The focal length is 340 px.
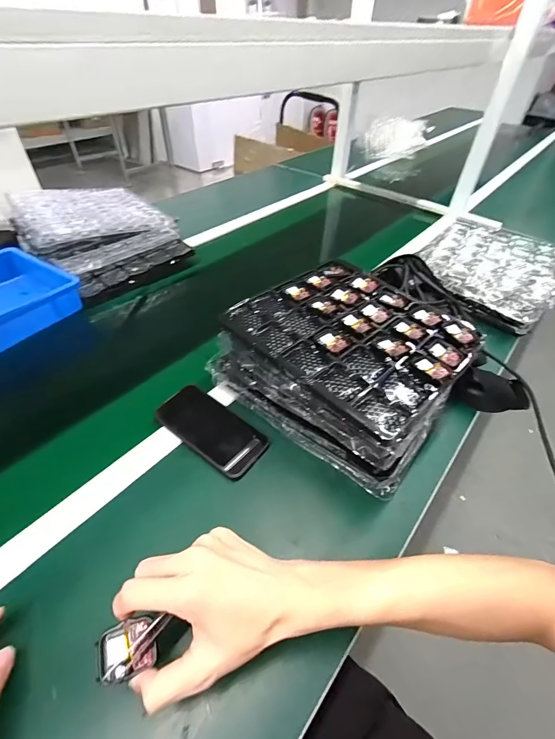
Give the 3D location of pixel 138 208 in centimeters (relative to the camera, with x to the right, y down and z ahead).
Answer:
(-33.2, -38.4, 81.7)

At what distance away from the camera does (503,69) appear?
0.854m

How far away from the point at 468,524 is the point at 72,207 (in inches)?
56.54

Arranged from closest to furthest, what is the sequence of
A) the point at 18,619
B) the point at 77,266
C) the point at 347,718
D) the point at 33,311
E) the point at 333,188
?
the point at 18,619, the point at 347,718, the point at 33,311, the point at 77,266, the point at 333,188

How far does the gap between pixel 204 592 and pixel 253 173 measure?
2345 mm

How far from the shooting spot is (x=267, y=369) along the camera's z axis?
0.447 m

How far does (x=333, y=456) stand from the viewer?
0.453 m

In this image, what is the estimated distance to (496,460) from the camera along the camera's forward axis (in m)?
1.125

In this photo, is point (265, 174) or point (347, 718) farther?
point (265, 174)

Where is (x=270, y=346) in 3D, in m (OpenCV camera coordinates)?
(-0.010, -0.030, 0.449)

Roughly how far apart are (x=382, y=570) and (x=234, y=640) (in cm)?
14.3

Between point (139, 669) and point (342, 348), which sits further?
point (342, 348)

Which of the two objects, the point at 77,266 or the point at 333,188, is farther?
the point at 333,188

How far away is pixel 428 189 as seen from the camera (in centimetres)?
168.9

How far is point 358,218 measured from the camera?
129.8 cm

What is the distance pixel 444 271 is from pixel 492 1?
0.800m

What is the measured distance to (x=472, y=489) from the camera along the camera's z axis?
3.771 feet

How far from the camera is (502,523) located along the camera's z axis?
43.02 inches

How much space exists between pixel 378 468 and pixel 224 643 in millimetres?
227

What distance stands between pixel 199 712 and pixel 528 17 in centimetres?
135.4

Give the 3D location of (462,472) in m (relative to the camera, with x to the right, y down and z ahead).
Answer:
(0.634, 0.354, 1.172)

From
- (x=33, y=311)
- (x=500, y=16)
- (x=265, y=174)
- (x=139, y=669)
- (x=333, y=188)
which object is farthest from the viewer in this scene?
(x=265, y=174)

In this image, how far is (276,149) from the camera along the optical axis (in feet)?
6.526
